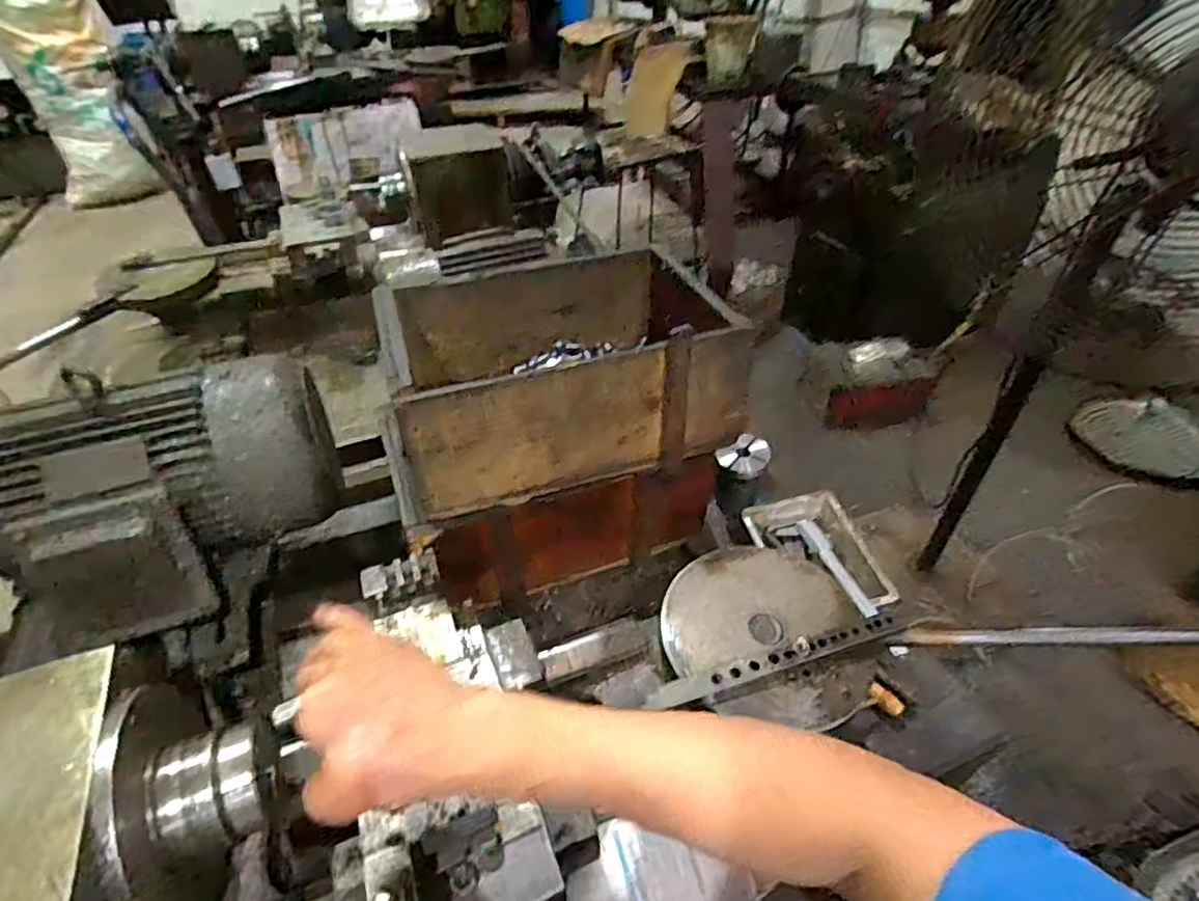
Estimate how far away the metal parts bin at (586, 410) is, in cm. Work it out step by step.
Edges: (384, 410), (752, 351)
Real span: about 42.0 cm
Span in the image = sqrt((752 - 384)^2 + (410 - 351)^2) = 373 px
Focal length: about 640 px
Depth = focal length * real span / span in the image = 640 * 42.0 / 373 = 72.1 cm
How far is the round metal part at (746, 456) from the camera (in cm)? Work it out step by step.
Edges: (714, 455), (772, 455)
Real span: about 7.5 cm
Span in the image = 772 - 714 = 58 px
Depth = focal length * real span / span in the image = 640 * 7.5 / 58 = 82.8 cm
